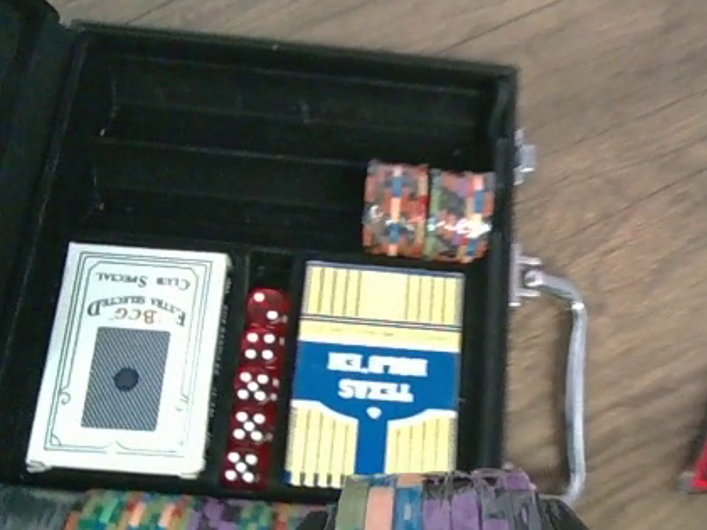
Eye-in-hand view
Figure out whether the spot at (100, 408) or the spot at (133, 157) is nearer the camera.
The spot at (100, 408)
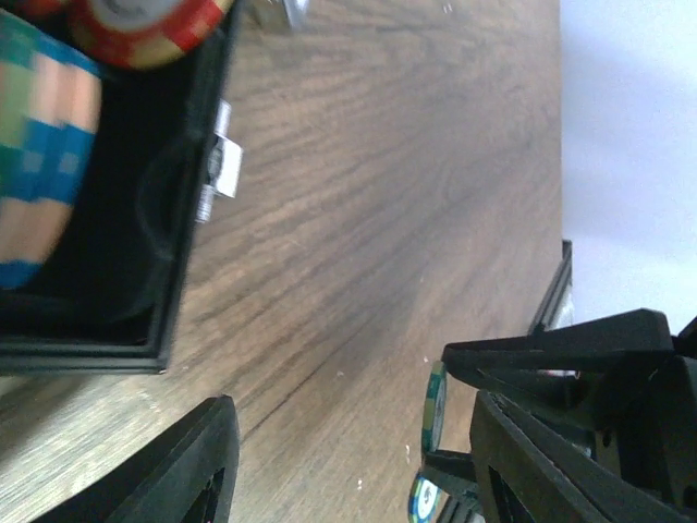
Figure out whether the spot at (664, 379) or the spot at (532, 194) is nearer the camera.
The spot at (664, 379)
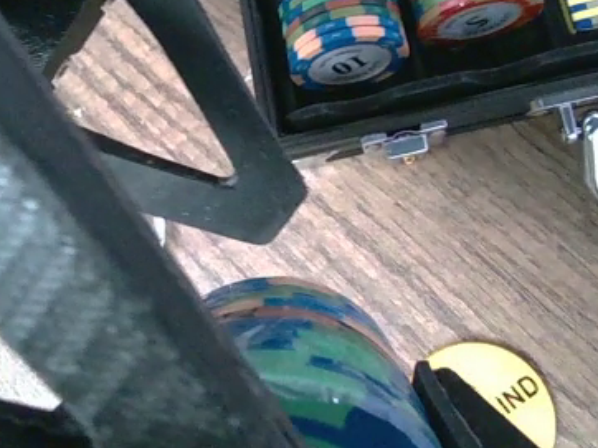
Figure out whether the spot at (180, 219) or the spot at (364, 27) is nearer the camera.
The spot at (180, 219)
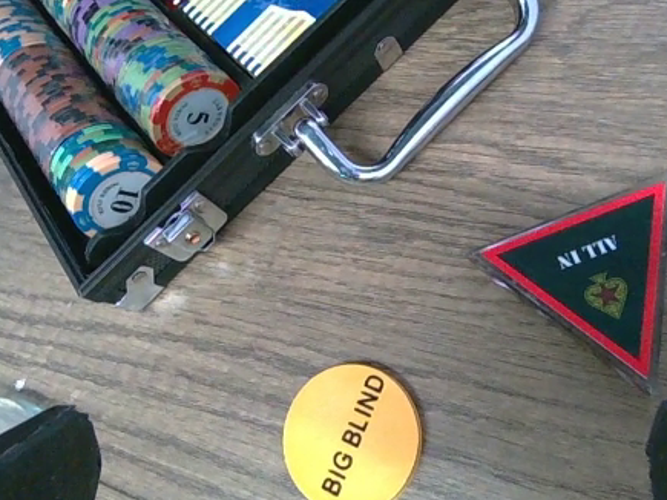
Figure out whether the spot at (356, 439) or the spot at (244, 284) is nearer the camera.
The spot at (356, 439)
